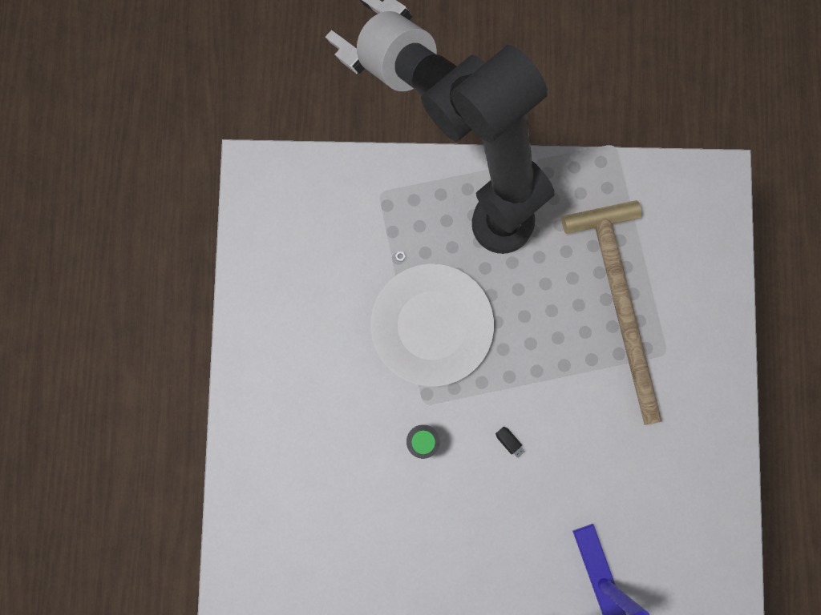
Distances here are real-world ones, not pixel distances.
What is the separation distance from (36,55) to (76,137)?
0.233m

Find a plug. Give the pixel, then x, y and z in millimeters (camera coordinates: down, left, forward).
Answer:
[510, 441], at (189, -140, 1242)

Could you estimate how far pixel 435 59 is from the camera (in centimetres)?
103.7

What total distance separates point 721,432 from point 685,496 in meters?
0.106

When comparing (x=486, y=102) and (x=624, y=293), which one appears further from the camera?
(x=624, y=293)

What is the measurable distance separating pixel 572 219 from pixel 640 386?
10.05 inches

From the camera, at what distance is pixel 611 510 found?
4.064 ft

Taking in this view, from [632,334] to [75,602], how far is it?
1.438m

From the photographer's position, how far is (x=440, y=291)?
1.274 metres

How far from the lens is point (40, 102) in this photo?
213.5 cm

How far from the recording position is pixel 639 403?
4.075 ft

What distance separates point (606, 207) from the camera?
1271 millimetres

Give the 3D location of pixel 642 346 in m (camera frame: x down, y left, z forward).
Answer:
(0.055, -0.327, 1.247)

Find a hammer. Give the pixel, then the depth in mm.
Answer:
(620, 294), 1251 mm

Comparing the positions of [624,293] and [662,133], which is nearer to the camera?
[624,293]

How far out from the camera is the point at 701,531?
4.050 feet

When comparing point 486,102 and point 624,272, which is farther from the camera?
point 624,272

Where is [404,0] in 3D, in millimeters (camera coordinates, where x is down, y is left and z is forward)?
(-753, 15, 2164)

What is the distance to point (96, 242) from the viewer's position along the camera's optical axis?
6.856 feet
